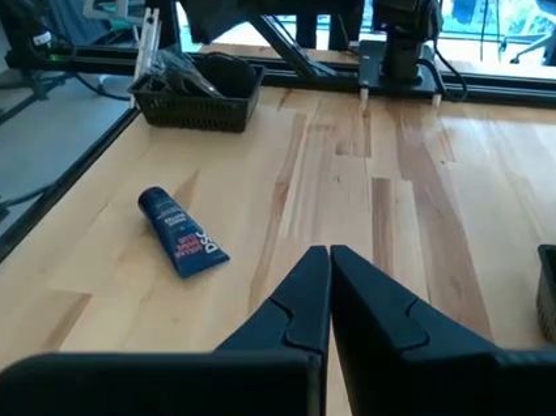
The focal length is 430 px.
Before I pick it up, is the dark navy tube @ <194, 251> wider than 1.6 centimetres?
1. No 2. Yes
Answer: 2
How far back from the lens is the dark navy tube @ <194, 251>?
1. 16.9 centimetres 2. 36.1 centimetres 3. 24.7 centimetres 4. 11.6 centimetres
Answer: 2
